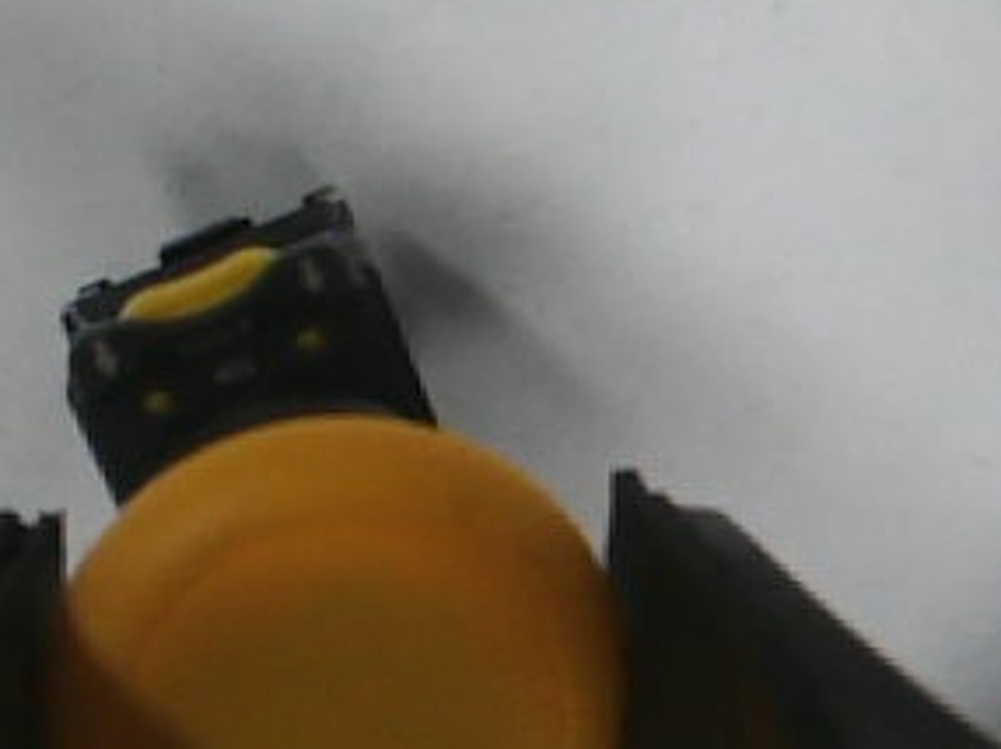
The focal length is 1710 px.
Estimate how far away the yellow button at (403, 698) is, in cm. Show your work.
Actual size ≈ 3.9 cm
Endpoints: (50, 698), (621, 698)
Size in the image = 621 − 50 = 571 px
Depth = focal length × actual size / size in the image = 1710 × 3.9 / 571 = 11.7 cm
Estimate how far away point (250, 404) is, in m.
0.157
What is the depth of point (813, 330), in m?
0.203
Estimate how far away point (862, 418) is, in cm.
20.6
